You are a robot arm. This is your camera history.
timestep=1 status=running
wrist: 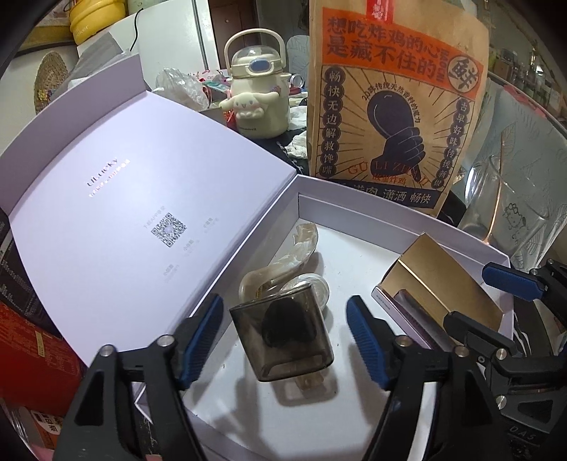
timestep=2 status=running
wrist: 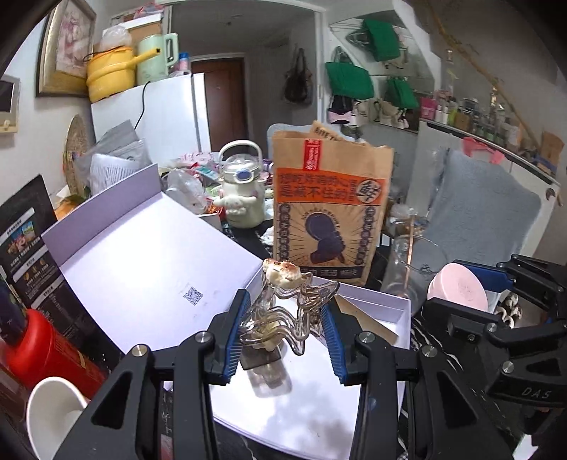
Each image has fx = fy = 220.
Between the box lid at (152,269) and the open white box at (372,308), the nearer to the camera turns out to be the box lid.
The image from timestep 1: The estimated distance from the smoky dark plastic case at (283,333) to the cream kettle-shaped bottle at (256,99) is 11.8 in.
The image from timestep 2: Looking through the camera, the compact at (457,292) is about 4.0 in away.
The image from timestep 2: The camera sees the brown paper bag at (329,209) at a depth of 10.8 in.
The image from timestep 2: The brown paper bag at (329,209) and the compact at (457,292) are 7.6 in apart.
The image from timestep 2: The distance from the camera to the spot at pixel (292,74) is 68.5 in.
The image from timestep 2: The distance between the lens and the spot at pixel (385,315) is 10.8 in.
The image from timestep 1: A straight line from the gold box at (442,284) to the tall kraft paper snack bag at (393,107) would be 5.3 in long.
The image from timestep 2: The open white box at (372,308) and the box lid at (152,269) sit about 11.9 in from each other.
